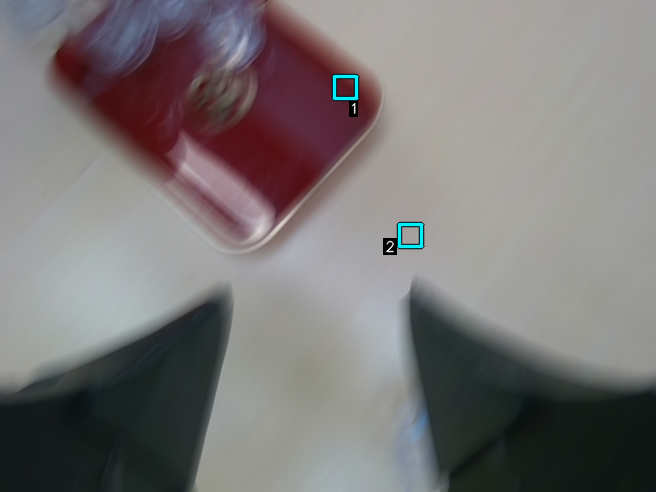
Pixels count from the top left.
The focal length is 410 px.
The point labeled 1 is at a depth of 33.4 cm.
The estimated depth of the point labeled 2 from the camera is 31.7 cm.
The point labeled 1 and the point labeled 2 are 13.3 cm apart.
